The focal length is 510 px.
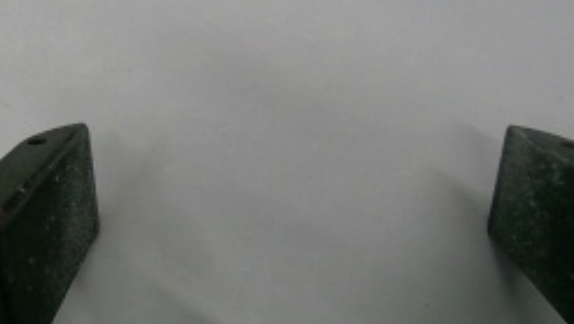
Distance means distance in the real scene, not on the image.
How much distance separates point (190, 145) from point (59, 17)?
0.048 metres

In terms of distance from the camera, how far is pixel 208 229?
0.099m

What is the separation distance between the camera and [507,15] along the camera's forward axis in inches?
4.99

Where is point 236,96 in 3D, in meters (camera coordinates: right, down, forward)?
(-0.011, -0.015, 0.112)

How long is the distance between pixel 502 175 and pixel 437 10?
0.054 metres

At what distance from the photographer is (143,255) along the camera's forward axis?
96 mm

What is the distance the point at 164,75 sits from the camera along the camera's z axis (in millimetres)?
113

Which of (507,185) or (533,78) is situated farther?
(533,78)

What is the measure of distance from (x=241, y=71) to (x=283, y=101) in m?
0.012

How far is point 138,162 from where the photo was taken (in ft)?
0.341

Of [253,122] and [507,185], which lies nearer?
[507,185]

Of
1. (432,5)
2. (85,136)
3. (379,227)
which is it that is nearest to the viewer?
(85,136)

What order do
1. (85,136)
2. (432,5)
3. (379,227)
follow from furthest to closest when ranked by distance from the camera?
1. (432,5)
2. (379,227)
3. (85,136)

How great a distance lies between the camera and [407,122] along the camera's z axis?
11.2cm

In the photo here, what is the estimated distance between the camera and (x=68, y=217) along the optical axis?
0.251ft

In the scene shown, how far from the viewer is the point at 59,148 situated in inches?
2.88

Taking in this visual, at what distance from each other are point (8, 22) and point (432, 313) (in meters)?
0.114

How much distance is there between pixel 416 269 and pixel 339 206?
0.019 meters

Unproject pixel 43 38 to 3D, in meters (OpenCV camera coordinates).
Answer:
(-0.058, -0.029, 0.115)

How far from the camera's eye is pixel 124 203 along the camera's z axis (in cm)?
10.0

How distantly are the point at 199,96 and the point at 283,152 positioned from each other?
0.023 metres

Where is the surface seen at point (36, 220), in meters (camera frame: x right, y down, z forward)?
(-0.033, 0.008, 0.064)
